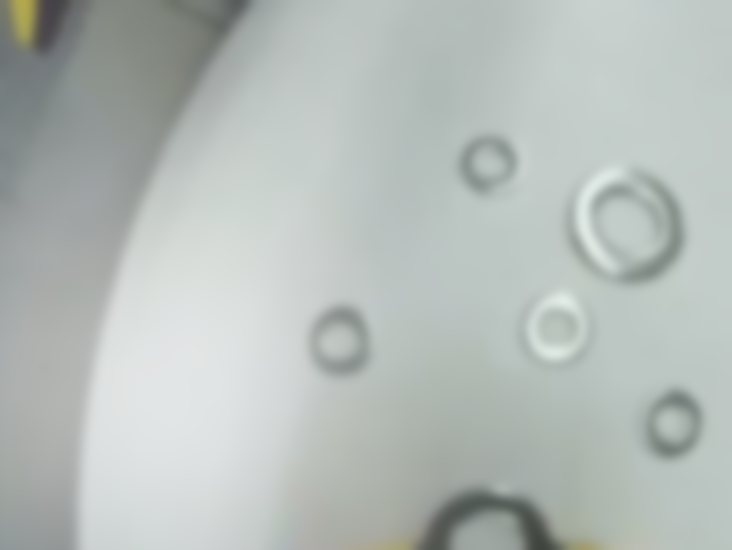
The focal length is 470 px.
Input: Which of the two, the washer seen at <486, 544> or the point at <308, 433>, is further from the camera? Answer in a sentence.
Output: From the camera's viewpoint, the farther of the washer seen at <486, 544> and the point at <308, 433> is the point at <308, 433>.
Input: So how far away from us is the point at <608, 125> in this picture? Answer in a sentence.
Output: The point at <608, 125> is at a depth of 13.4 cm.
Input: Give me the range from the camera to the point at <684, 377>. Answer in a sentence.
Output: In this image, the depth of the point at <684, 377> is roughly 10.8 cm.
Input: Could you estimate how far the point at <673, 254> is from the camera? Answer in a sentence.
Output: Along the camera's viewing axis, the point at <673, 254> is 11.8 cm out.
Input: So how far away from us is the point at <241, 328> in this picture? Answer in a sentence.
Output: In this image, the depth of the point at <241, 328> is roughly 14.3 cm.
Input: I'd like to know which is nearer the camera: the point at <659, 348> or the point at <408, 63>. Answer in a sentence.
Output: For the point at <659, 348> versus the point at <408, 63>, closer to the camera is the point at <659, 348>.
